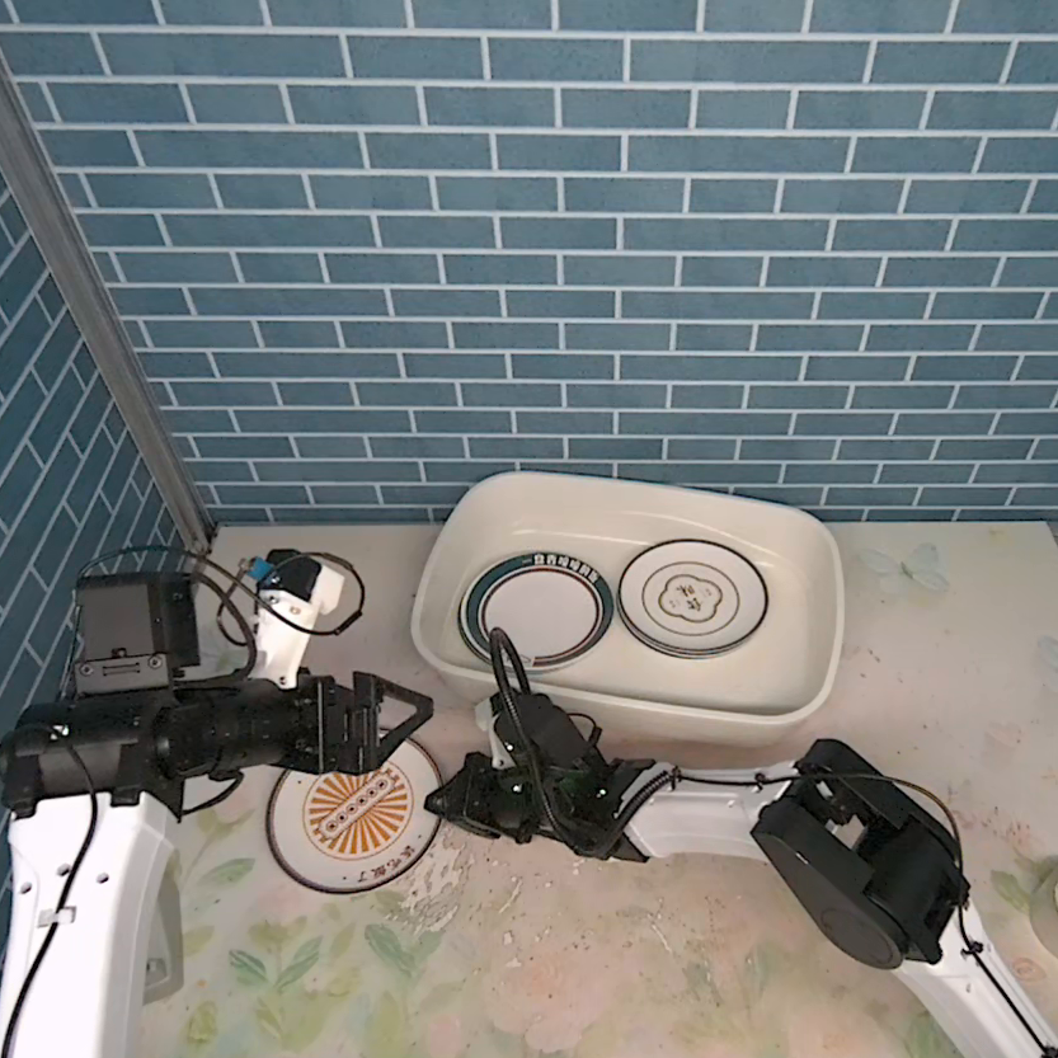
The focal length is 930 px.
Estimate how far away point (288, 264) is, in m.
0.98
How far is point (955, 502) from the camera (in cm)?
125.7
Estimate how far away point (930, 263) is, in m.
0.99
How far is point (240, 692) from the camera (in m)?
0.60
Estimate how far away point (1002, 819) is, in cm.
97.4
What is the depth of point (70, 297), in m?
0.98
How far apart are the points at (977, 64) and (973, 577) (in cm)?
60.0
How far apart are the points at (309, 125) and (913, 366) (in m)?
0.69
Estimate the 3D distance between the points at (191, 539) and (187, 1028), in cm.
64.8
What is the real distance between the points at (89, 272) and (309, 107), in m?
0.31
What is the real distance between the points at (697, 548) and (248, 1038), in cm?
72.0
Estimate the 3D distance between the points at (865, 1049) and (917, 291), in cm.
76.3
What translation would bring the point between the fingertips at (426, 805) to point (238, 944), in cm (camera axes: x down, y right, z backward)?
11.6, -16.4, 7.3
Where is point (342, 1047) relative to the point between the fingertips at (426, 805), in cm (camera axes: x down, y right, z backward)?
18.6, -4.8, 13.2
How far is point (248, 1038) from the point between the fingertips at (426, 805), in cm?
25.8
